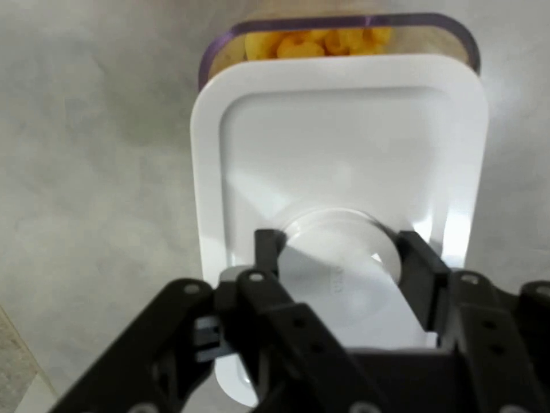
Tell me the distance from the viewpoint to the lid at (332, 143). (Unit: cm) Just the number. 16.1
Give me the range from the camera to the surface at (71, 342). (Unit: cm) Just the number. 48.3
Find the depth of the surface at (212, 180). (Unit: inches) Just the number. 6.4
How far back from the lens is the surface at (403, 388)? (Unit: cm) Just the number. 8.6
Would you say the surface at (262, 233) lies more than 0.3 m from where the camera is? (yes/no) No.
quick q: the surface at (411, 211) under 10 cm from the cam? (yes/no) No.
